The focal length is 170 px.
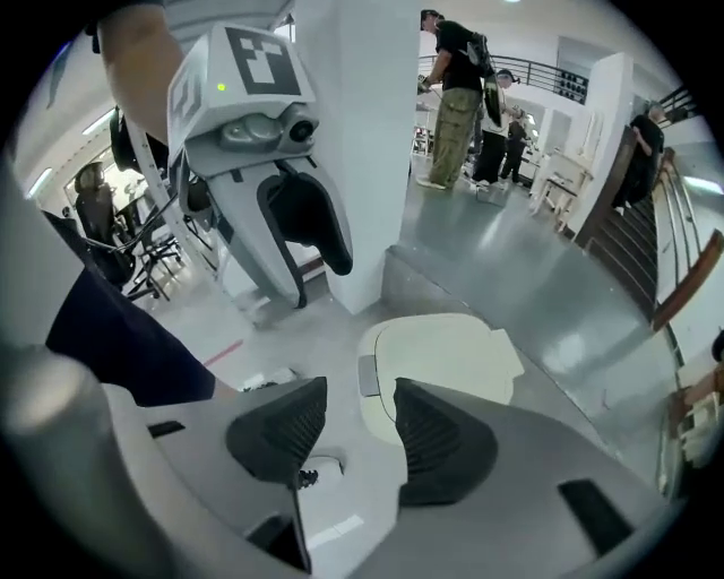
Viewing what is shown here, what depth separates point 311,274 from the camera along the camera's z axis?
834mm

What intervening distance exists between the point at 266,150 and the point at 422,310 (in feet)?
2.14

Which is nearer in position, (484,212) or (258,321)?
(258,321)

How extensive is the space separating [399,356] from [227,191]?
29.8 cm

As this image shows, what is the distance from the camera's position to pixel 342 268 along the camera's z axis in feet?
0.56

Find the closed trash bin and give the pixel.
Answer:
(447, 351)

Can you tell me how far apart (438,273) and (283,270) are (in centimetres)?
58.1

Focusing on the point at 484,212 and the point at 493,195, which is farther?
the point at 493,195

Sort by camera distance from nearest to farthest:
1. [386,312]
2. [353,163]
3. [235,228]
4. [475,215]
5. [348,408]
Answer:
[235,228], [353,163], [348,408], [386,312], [475,215]

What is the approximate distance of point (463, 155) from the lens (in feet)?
3.88

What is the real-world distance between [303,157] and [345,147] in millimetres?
320

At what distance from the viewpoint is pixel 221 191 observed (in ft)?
0.22

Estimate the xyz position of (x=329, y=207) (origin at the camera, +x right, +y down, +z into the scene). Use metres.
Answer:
(-0.029, -0.074, 0.142)

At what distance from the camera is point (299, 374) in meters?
0.63

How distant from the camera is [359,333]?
73.9 centimetres

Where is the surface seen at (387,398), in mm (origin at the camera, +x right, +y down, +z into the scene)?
(38, 162, 230)

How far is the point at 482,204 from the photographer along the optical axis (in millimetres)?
1203

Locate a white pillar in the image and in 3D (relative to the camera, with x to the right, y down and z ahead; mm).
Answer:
(363, 136), at (4, -385, 339)

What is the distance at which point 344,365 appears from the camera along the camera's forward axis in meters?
0.65
